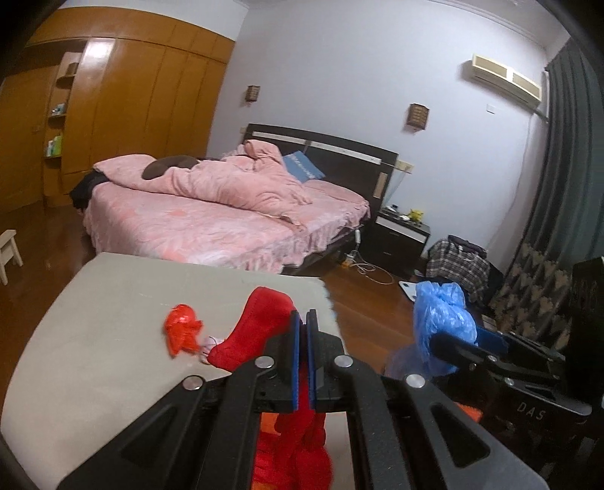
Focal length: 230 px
From the camera, how far is the blue bag? (in centimeters)
Write 'N/A' for anything that's not in the picture.
Answer: 13.8 cm
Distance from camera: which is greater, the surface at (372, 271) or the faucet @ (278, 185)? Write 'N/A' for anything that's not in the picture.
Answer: N/A
Which of the surface at (479, 172) and the surface at (429, 320) is the camera farther from?
Answer: the surface at (479, 172)
Of the red cloth @ (264, 323) and the surface at (154, 354), which one is farther from the camera? Write 'N/A' for anything that's not in the picture.
Answer: the surface at (154, 354)
Can the camera see the crumpled red plastic bag right now? True or false?
Answer: true
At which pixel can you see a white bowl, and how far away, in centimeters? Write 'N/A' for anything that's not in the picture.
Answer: N/A
